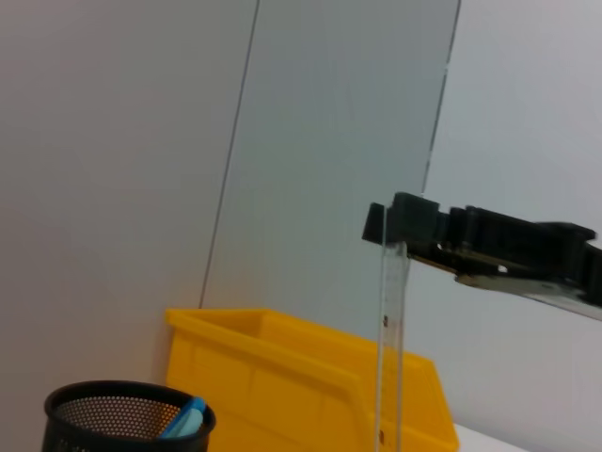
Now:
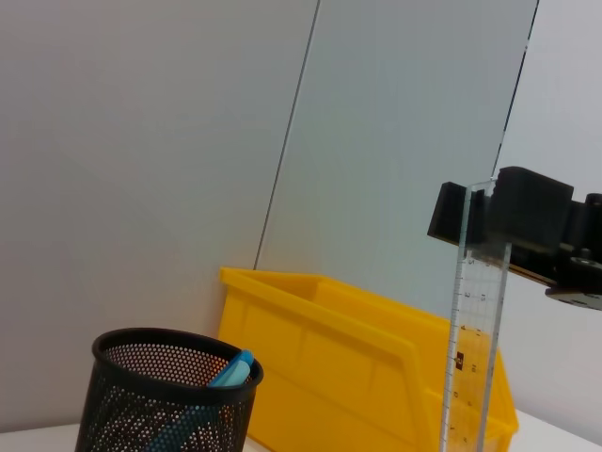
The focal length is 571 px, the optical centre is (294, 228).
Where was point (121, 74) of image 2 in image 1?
[61, 127]
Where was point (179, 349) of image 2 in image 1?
[130, 400]
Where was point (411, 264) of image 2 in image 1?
[352, 291]
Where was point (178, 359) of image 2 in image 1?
[129, 409]
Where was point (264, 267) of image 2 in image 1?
[210, 305]
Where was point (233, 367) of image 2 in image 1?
[186, 416]
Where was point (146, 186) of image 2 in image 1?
[88, 235]
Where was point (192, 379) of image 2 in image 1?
[142, 430]
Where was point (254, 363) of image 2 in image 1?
[206, 409]
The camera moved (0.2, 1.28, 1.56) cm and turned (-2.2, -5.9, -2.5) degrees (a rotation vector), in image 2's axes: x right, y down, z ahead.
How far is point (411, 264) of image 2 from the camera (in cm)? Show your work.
Match in image 1: (352, 291)
Lens distortion: small
Without the rotation = (352, 291) rotated by (2.2, 5.9, 2.5) degrees = (410, 273)
Shift in y = 273 - 264 = 9 px, too small to triangulate
Depth by eye ≈ 69.9 cm
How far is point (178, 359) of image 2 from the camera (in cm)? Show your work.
Match in image 1: (129, 409)
Lens distortion: small
Without the rotation = (129, 409) rotated by (2.2, 5.9, 2.5) degrees = (186, 375)
Shift in y = 375 - 359 = 16 px
Pixels from centre = 375 - 228 = 147 px
Depth = (focal length × move down - pixels from centre × move ahead) / shift = (571 × 1.28 - 147 × 1.56) / 16 = (730.88 - 229.32) / 16 = 501.56 / 16 = 31.3 cm
